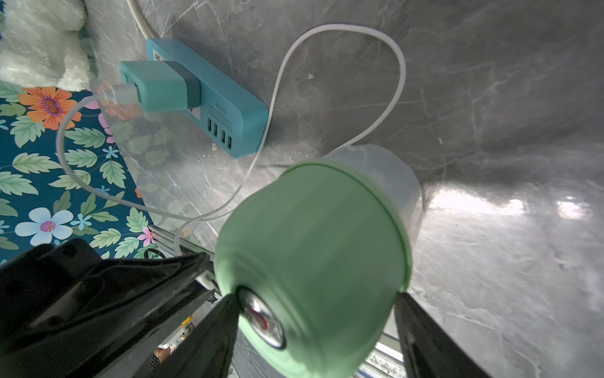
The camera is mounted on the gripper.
Say which of the teal power strip and the charging plug at pixel [168, 88] is closer to the gripper's fingertips. The answer is the teal power strip.
